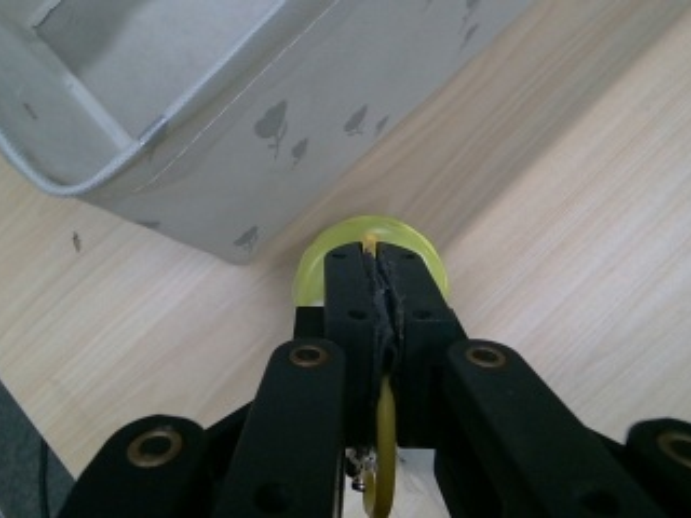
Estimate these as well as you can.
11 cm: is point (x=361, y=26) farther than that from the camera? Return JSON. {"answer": true}
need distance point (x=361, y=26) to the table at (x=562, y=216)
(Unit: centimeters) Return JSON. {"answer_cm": 20.5}
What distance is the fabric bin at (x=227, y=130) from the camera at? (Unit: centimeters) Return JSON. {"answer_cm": 17.6}
